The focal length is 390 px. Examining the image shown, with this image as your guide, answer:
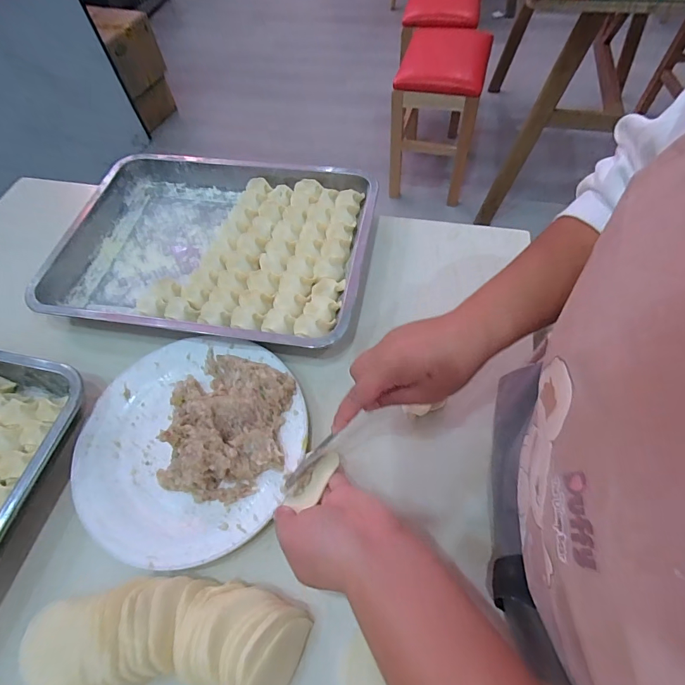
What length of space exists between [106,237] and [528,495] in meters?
0.600

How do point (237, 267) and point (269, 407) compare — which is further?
point (237, 267)

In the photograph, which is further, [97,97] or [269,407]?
[97,97]

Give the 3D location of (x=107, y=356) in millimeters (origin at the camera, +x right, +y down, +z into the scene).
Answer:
(-278, 16, 466)

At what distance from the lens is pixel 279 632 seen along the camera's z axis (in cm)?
29.2

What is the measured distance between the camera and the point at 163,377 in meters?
0.434

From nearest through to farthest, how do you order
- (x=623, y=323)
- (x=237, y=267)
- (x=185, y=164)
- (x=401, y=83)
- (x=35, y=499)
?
1. (x=623, y=323)
2. (x=35, y=499)
3. (x=237, y=267)
4. (x=185, y=164)
5. (x=401, y=83)

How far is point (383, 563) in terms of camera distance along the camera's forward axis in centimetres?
24.0

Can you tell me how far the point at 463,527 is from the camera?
0.350 metres

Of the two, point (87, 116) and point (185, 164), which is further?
point (87, 116)

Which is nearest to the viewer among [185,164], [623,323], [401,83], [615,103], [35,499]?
[623,323]

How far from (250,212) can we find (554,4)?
88.0 centimetres

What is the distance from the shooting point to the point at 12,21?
4.291 feet

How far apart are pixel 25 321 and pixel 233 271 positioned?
301 millimetres

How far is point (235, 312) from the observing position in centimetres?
45.2

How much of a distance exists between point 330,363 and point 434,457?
5.79 inches

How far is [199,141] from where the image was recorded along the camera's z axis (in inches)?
73.38

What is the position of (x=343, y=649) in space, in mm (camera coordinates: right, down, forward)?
(1, 243, 311)

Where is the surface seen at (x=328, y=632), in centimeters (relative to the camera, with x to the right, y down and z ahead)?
(-1.1, 23.3, 31.6)

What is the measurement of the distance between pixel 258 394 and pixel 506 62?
2286 mm

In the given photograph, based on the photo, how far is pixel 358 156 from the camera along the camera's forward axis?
1.759 m

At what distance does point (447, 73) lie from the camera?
125.8 centimetres

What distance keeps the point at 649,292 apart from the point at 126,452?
43.9 cm
